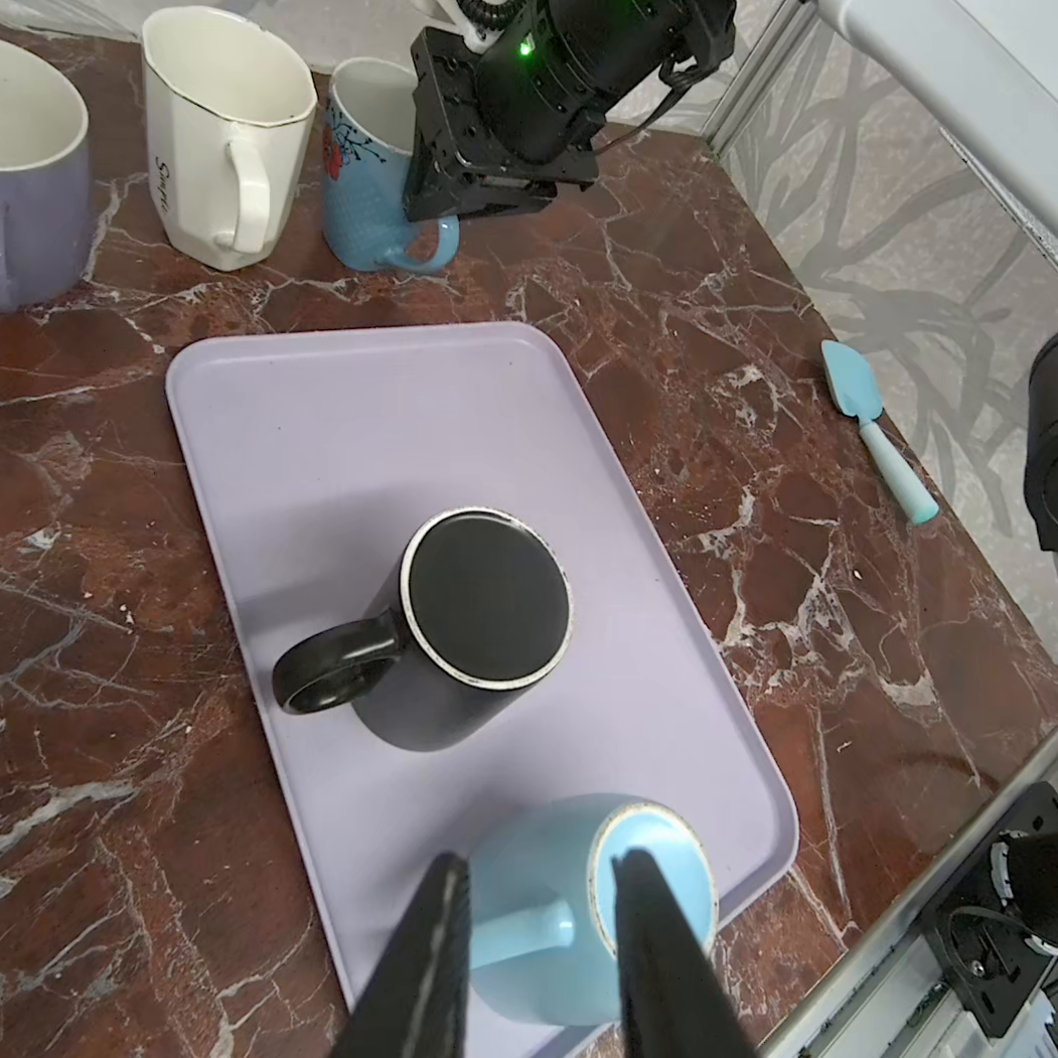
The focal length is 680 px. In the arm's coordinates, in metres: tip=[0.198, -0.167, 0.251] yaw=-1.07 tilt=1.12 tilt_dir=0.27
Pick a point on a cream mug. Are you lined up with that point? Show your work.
Cream mug: pixel (221, 127)
Going straight down, the gripper lands at: (280, 969)
Offset right in the picture ≈ -0.111 m
Offset up in the picture ≈ 0.325 m
Picture right, in the arm's axes = (cos(yaw), sin(yaw)) = (cos(-1.07), sin(-1.07)) = (0.480, -0.877)
Picture up, in the arm's axes = (-sin(yaw), cos(yaw)) = (0.877, 0.480)
Move = offset right · picture right + offset up · picture up = -0.111 · (0.480, -0.877) + 0.325 · (0.877, 0.480) = (0.232, 0.253) m
Target = tip + move = (0.198, -0.167) + (0.232, 0.253) = (0.430, 0.086) m
Length of the move = √(0.232² + 0.253²) = 0.343 m
Lined up (within 0.02 m)? 0.343 ≥ 0.02, so no
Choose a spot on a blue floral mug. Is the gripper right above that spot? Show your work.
Blue floral mug: pixel (362, 170)
Going straight down, the gripper lands at: (280, 969)
Offset right in the picture ≈ -0.042 m (measured parallel to the ground, though from here the point appears right of the landing spot)
Offset up in the picture ≈ 0.375 m
Picture right, in the arm's axes = (cos(yaw), sin(yaw)) = (cos(-1.07), sin(-1.07)) = (0.480, -0.877)
Picture up, in the arm's axes = (-sin(yaw), cos(yaw)) = (0.877, 0.480)
Move = offset right · picture right + offset up · picture up = -0.042 · (0.480, -0.877) + 0.375 · (0.877, 0.480) = (0.309, 0.217) m
Target = tip + move = (0.198, -0.167) + (0.309, 0.217) = (0.507, 0.050) m
Length of the move = √(0.309² + 0.217²) = 0.378 m
Lined up (within 0.02 m)? 0.378 ≥ 0.02, so no
